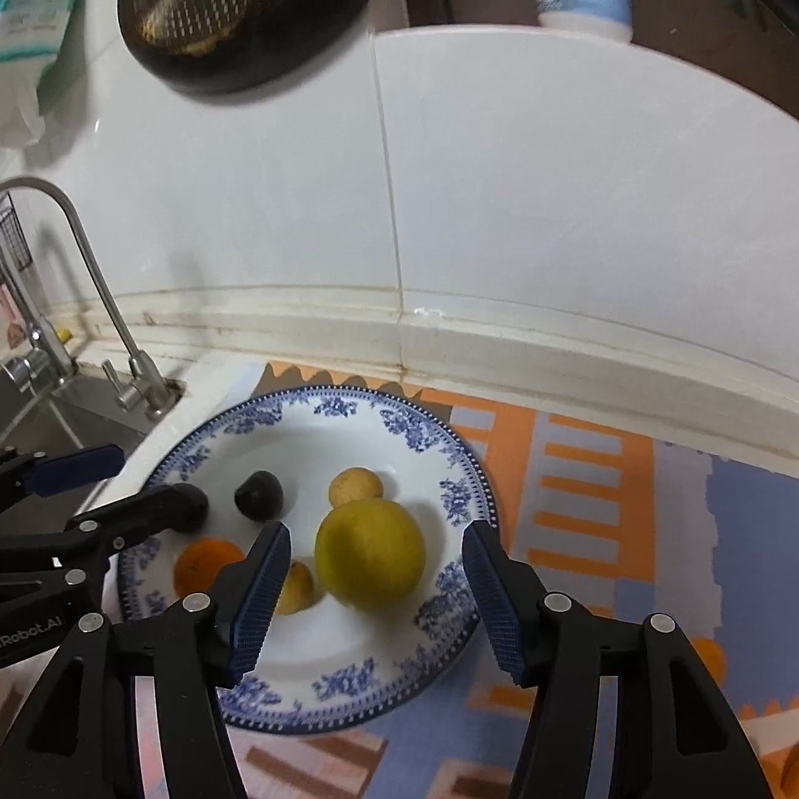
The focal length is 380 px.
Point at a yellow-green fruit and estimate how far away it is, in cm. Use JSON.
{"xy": [368, 542], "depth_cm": 14.5}
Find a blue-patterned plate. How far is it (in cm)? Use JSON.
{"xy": [334, 665], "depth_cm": 14.3}
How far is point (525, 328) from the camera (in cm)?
23.9
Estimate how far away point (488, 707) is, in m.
0.125
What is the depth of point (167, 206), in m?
0.269
